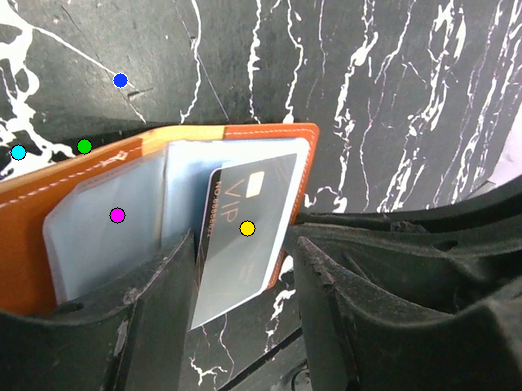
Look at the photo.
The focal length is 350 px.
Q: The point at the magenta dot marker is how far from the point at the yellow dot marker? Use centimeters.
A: 6.1
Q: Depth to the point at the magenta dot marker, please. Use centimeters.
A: 11.8
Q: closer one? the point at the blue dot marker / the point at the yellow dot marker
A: point at the blue dot marker
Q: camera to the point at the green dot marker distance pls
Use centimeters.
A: 11.2
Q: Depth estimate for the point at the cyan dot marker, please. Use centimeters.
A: 10.0
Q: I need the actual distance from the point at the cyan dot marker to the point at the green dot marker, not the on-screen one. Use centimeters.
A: 1.8
